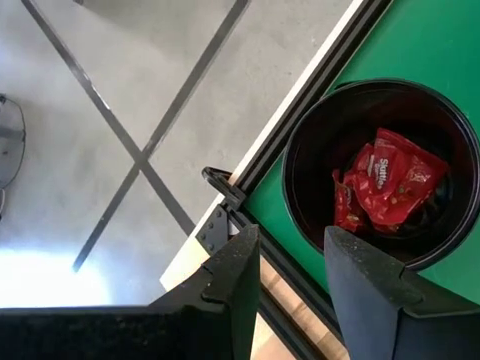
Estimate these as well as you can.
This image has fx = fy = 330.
distance from fingertips to the black bowl @ <393, 104>?
21.4cm

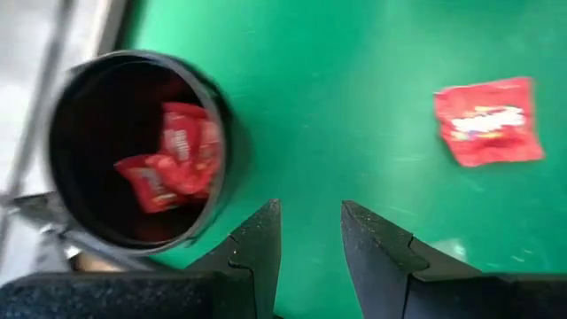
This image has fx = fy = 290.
distance from fingertips to the red candy packet @ <483, 111>?
23.0cm

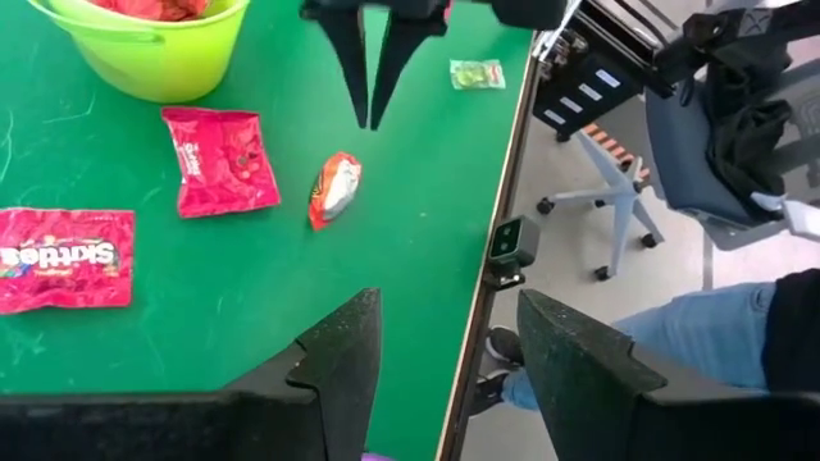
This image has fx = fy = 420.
distance from fingertips to the red packet @ <67, 249>?
30.7cm

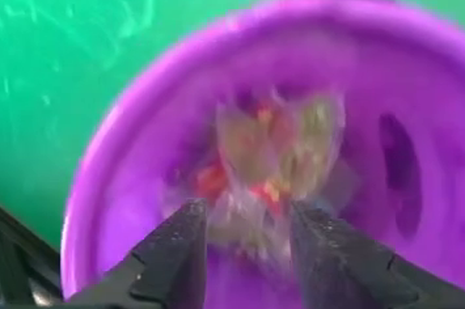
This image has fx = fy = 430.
distance from fingertips to the purple bowl @ <456, 153>?
10.4cm

